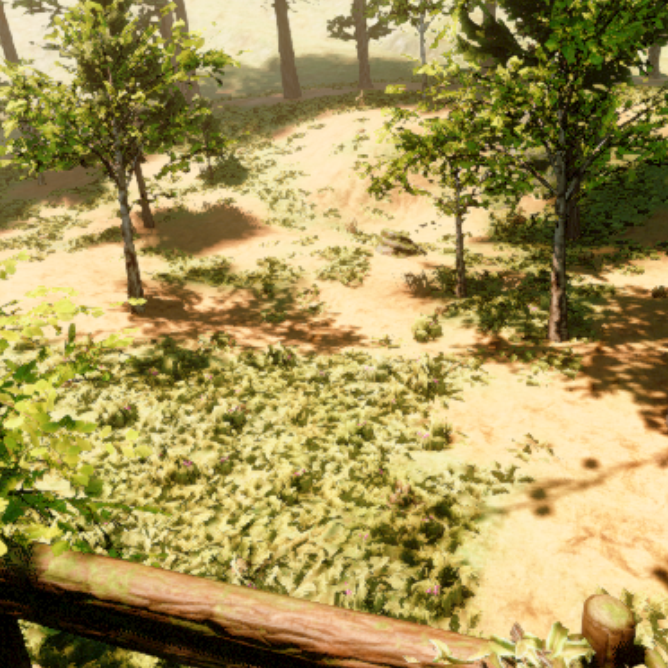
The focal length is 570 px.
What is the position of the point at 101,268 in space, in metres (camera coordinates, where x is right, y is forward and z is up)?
(-7.39, 18.08, 2.18)

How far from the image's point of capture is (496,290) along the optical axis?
15299 mm

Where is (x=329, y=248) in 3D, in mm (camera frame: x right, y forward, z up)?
(-160, 18427, 2863)

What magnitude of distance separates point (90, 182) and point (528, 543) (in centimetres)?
2579

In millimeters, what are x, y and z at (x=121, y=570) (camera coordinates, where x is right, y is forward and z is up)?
(-1023, 2912, -1107)

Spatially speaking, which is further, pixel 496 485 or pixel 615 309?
pixel 615 309

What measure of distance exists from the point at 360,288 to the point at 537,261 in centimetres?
570

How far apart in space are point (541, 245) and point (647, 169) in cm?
586

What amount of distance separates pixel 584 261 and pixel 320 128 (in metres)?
14.8

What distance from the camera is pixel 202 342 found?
44.7 feet

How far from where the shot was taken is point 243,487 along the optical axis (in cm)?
879

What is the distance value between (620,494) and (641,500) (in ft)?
0.86

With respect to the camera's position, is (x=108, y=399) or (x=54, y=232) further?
(x=54, y=232)

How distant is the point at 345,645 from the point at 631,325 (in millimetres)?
12302

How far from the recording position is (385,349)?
516 inches

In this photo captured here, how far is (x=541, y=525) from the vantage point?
7725 mm

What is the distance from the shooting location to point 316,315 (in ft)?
50.4

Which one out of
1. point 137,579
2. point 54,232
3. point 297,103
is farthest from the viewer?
point 297,103

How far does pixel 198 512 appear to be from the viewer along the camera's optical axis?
830 centimetres

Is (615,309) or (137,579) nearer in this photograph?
(137,579)

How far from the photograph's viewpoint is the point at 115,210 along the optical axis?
2360 centimetres

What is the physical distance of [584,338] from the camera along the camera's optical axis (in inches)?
489

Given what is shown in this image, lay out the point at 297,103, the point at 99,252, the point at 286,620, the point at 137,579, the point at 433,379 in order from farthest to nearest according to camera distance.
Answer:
1. the point at 297,103
2. the point at 99,252
3. the point at 433,379
4. the point at 137,579
5. the point at 286,620
